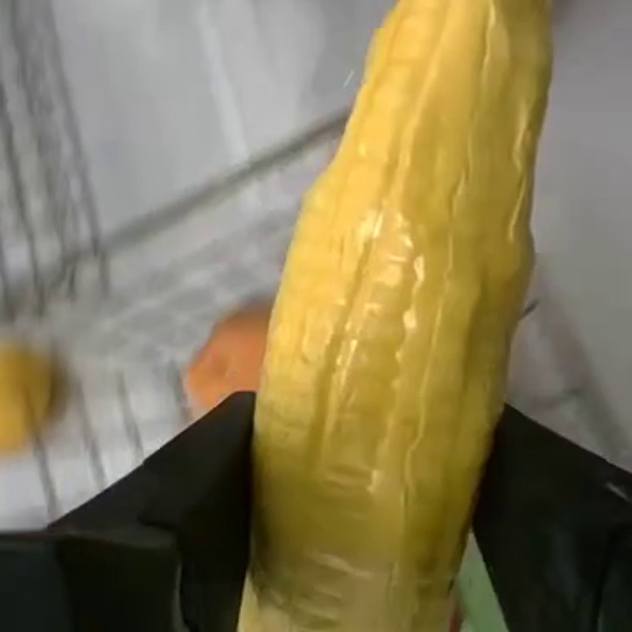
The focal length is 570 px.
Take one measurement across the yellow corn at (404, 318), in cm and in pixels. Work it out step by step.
Actual span: about 3.3 cm
Edge pixels: (278, 292), (512, 340)
Apparent span = sqrt((512 - 278)^2 + (340 - 292)^2) = 239 px
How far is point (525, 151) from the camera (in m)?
0.075
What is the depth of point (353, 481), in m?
0.075
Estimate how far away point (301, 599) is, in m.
0.080
